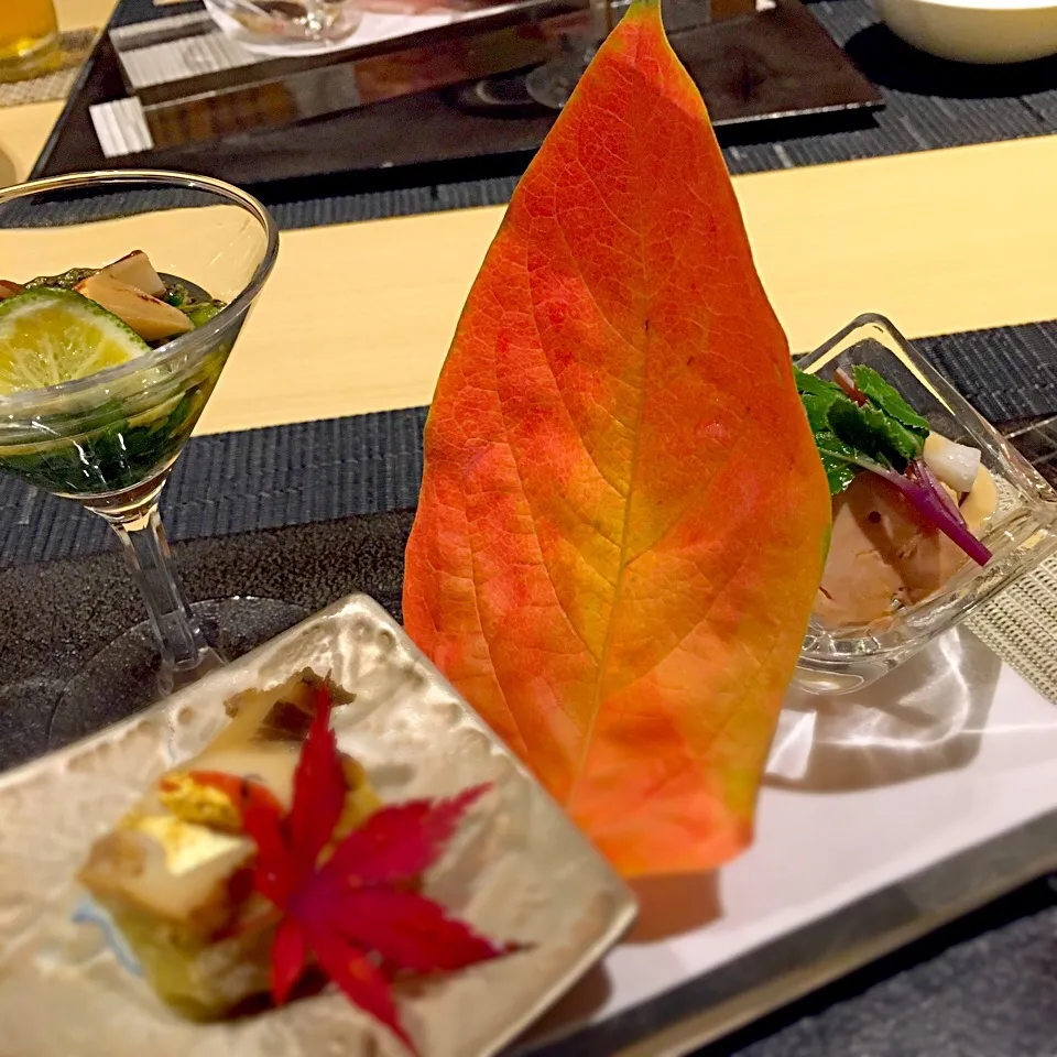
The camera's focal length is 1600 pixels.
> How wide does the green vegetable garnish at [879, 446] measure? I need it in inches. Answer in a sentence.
The width of the green vegetable garnish at [879, 446] is 0.8 inches.
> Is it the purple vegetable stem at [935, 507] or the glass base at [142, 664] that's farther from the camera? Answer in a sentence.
Seen from the camera, of the purple vegetable stem at [935, 507] and the glass base at [142, 664] the further one is the glass base.
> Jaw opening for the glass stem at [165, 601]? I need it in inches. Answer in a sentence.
Side to side, the width of the glass stem at [165, 601] is about 0.3 inches.
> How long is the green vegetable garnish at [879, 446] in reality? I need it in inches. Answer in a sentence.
The longest visible dimension of the green vegetable garnish at [879, 446] is 1.9 inches.
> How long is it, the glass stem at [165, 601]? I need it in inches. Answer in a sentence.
The overall length of the glass stem at [165, 601] works out to 1.4 inches.
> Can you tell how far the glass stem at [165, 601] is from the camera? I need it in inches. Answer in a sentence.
The glass stem at [165, 601] has a depth from the camera of 12.6 inches.
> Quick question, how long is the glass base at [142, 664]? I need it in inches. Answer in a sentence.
In real life, the glass base at [142, 664] is about 2.1 inches long.
